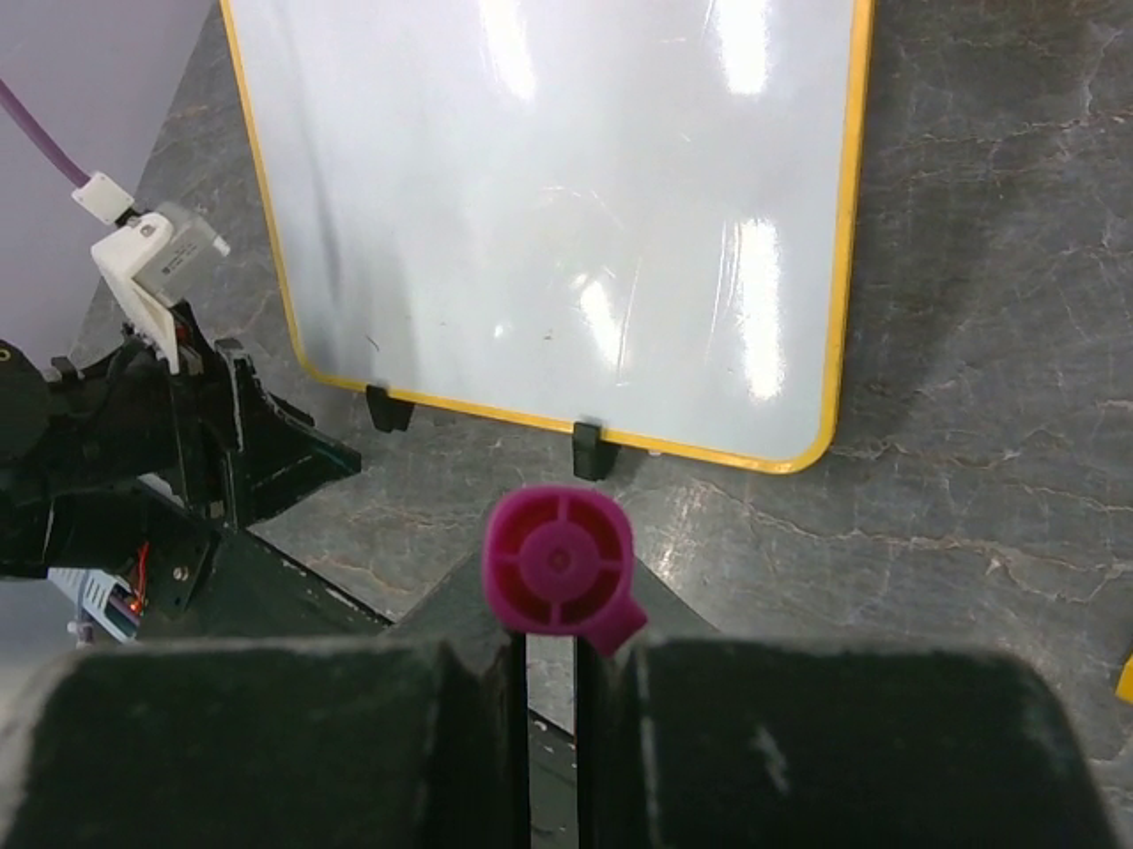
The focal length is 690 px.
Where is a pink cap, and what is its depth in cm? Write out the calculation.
Location: (560, 540)
Opposite edges: (483, 550), (631, 579)
Size in the image = sqrt((631 - 483)^2 + (579 - 550)^2) = 151 px
True size: about 1.6 cm
Distance from the camera = focal length * true size / size in the image = 690 * 1.6 / 151 = 7.3 cm
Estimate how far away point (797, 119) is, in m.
0.25
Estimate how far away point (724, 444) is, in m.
0.30
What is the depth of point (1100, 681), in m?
0.25
